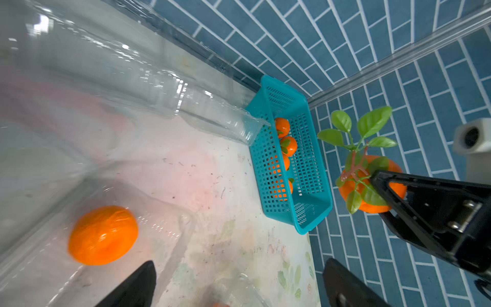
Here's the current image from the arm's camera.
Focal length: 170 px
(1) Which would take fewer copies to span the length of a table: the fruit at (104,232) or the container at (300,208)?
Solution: The container.
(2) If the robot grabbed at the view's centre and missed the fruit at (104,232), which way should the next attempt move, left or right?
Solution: Left.
